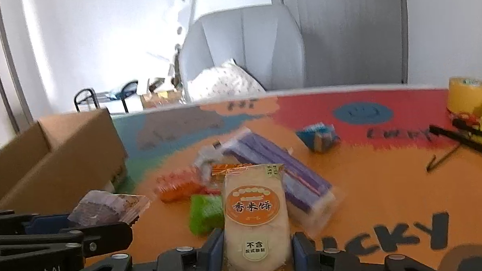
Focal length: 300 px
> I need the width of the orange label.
2.4 cm
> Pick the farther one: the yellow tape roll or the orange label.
The yellow tape roll
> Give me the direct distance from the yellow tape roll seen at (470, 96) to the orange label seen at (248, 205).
43.2 cm
